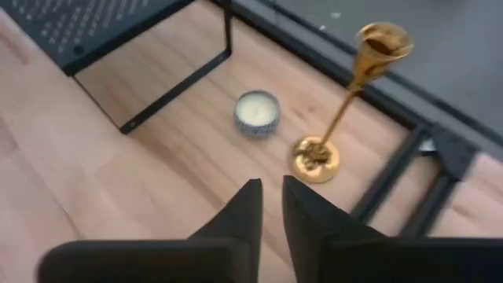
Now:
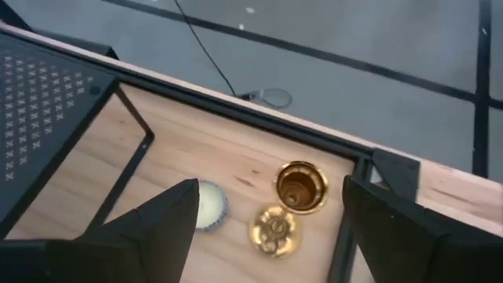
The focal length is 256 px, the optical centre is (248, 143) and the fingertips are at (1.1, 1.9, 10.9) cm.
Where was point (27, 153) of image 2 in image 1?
out of view
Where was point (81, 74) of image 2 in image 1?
out of view
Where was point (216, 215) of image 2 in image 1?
[266, 121]
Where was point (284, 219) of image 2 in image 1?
[325, 146]
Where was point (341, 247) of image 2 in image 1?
[371, 191]
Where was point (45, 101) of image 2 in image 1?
out of view
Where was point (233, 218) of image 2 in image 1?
[279, 137]
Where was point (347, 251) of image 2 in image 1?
[375, 199]
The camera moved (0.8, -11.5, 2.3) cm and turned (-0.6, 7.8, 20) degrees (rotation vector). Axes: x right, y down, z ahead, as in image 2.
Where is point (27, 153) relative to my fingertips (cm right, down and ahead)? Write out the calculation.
In image 1: out of view, so can't triangulate
Depth by eye ≈ 22.5 cm
Right of the camera ≈ -19.7 cm
Down from the camera ≈ 0.9 cm
Offset = (right, down, depth) - fingertips = (-19.7, 0.9, 22.5) - (1.1, 1.9, 10.9) = (-20.8, -1.0, 11.6) cm
Between the fingers? no
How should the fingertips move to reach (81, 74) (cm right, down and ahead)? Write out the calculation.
In image 1: out of view, so can't triangulate
Depth by eye ≈ 26.4 cm
Right of the camera ≈ -17.5 cm
Down from the camera ≈ -7.2 cm
Offset = (right, down, depth) - fingertips = (-17.5, -7.2, 26.4) - (1.1, 1.9, 10.9) = (-18.6, -9.1, 15.5) cm
Between the fingers? no
